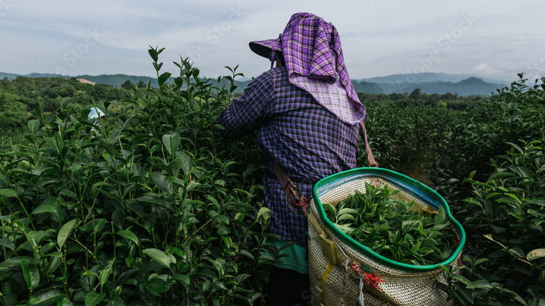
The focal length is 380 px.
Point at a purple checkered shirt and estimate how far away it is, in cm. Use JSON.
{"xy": [291, 143], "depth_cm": 120.4}
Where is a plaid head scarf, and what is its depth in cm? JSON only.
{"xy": [316, 64], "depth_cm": 125.7}
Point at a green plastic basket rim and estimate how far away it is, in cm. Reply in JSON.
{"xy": [402, 185], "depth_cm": 104.8}
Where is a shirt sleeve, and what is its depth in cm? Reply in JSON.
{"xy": [248, 108], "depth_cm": 118.4}
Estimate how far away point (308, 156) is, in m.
1.206
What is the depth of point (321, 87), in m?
1.259
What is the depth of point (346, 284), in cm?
82.6
